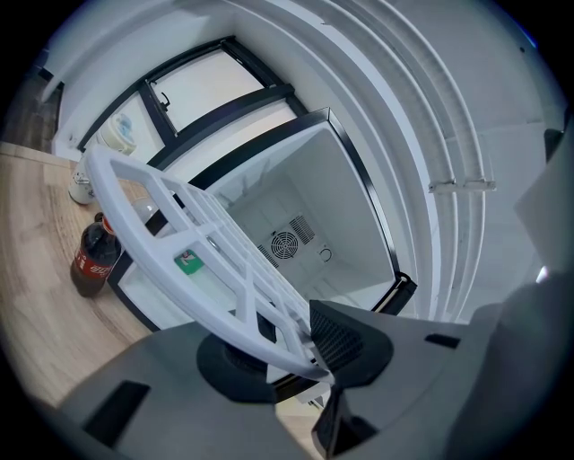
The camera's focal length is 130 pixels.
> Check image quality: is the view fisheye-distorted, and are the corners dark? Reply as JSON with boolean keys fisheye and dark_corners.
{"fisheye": true, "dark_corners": true}
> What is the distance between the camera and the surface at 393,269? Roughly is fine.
approx. 263 millimetres
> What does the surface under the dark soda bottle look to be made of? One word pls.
Wood
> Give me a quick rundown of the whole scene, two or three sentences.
A gripper is holding a white slatted rack in front of an open, white-lined compartment with a round vent inside. A dark soda bottle with a red label and a white container stand on a wood-look surface to the left. White walls and pipes run along the right side.
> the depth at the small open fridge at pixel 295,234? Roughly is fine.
approx. 399 millimetres
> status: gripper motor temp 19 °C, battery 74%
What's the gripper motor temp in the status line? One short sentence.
The gripper motor temp is 19 °C.
